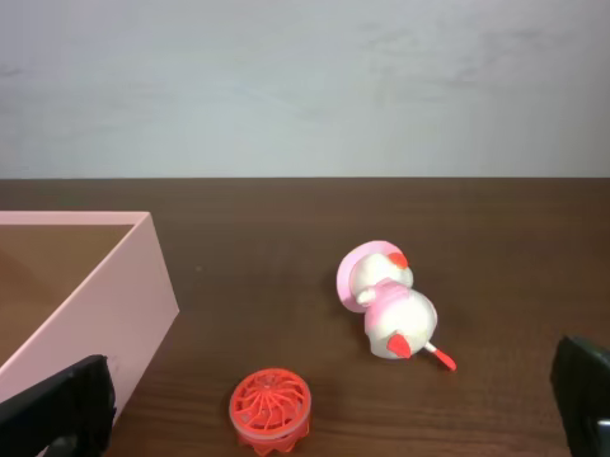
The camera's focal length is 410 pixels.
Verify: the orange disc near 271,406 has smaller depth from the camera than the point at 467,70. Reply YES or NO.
YES
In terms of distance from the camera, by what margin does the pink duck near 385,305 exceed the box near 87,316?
4.6 centimetres
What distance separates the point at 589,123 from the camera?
54.3 centimetres
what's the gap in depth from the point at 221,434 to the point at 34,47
32.6 centimetres
